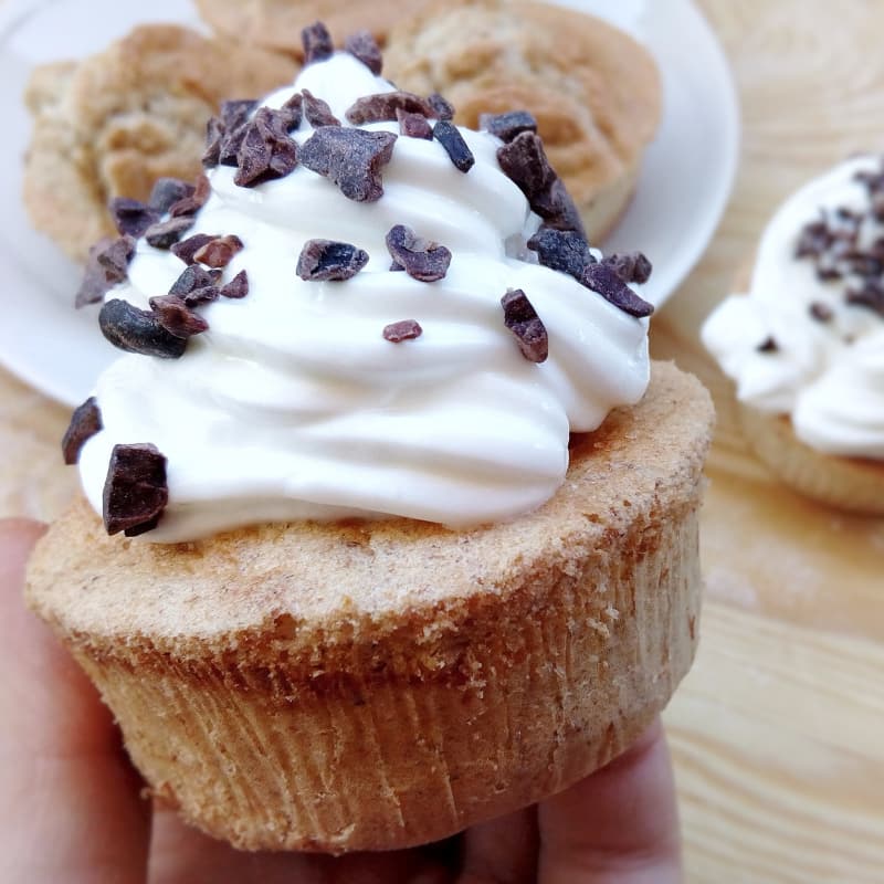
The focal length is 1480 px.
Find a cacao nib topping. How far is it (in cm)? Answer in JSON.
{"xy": [539, 181], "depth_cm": 16.3}
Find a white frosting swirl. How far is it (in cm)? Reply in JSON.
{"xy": [336, 364], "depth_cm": 14.5}
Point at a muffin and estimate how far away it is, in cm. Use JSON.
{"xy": [376, 480], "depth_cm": 14.5}
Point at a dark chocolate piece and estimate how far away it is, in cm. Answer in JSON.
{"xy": [349, 159], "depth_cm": 14.9}
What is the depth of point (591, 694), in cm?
15.7
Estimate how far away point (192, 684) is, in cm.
15.0
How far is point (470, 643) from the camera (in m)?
0.145
